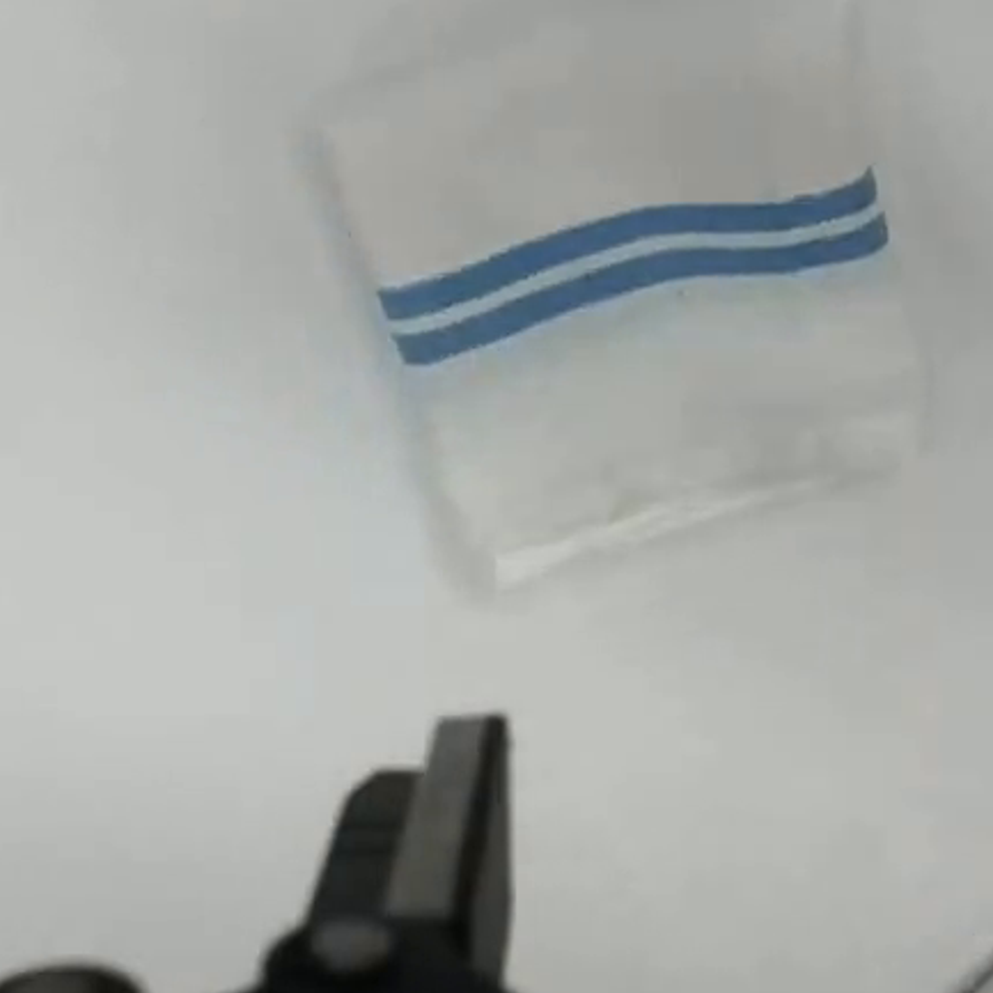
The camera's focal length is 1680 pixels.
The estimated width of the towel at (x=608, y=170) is 15.6cm.
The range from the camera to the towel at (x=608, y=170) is 49.5cm.
